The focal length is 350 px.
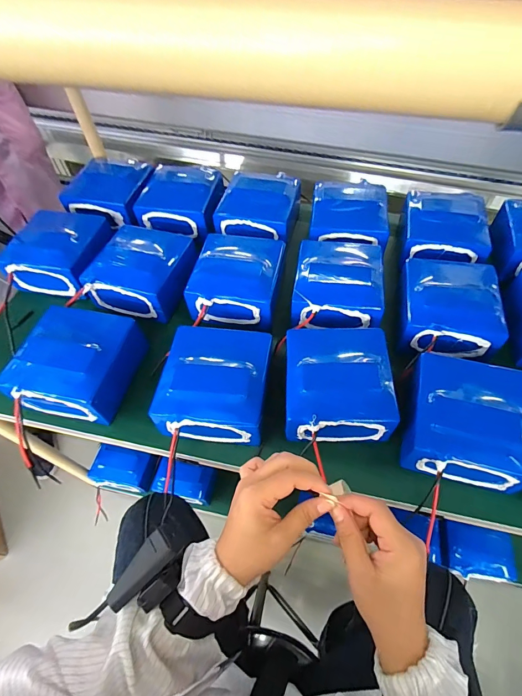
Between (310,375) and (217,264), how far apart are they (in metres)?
0.25

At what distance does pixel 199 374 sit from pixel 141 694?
1.030ft

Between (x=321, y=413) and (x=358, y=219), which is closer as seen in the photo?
(x=321, y=413)

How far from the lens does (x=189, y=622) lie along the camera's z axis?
284mm

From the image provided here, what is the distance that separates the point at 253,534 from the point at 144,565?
10.0cm

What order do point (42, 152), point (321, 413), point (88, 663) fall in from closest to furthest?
point (88, 663), point (321, 413), point (42, 152)

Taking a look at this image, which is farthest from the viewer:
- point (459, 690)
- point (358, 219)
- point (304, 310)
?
point (358, 219)

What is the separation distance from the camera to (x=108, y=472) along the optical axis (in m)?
0.90

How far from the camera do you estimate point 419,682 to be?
0.793ft

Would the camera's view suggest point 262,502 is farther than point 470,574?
No

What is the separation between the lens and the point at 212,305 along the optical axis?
55.7 cm

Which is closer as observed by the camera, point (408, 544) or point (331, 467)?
point (408, 544)

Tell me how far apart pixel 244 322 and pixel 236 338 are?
0.08 meters

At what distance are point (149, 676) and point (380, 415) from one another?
33.5cm

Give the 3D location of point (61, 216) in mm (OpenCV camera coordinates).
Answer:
(-392, -259, 739)

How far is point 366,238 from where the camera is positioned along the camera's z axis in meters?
0.63

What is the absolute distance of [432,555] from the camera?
2.429ft

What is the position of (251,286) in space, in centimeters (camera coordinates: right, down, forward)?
(-1.4, -9.5, 55.9)

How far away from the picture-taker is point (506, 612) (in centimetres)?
87.7

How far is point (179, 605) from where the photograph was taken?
28.6cm

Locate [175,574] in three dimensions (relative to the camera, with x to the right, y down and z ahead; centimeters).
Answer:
(-7.3, 19.6, 29.8)

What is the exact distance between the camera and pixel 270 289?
1.836 feet

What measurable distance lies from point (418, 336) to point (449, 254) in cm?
19.0
